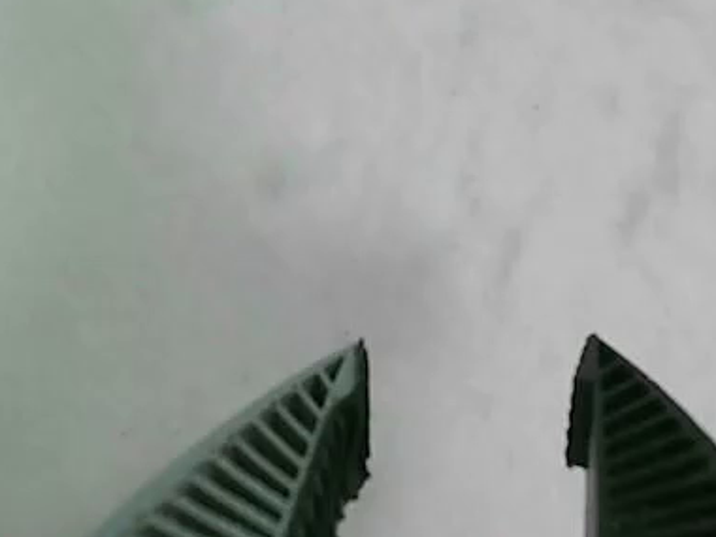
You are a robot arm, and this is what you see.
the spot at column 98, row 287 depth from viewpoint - 17 cm
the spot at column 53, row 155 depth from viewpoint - 17 cm
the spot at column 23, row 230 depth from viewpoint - 17 cm
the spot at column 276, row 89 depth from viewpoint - 17 cm
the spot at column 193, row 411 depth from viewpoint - 16 cm
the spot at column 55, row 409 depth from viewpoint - 17 cm
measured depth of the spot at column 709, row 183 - 15 cm
